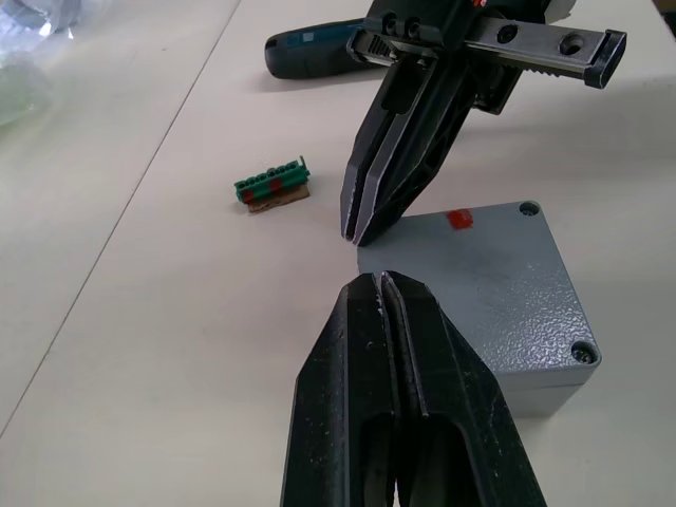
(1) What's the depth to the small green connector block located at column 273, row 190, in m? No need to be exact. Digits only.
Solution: 0.27
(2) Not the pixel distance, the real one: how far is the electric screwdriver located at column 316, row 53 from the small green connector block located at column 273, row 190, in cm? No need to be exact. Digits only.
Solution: 13
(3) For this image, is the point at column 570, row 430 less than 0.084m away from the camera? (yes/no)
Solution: No
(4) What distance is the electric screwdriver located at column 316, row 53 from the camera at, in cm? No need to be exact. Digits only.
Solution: 33
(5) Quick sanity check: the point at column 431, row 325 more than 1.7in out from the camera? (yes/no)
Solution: Yes
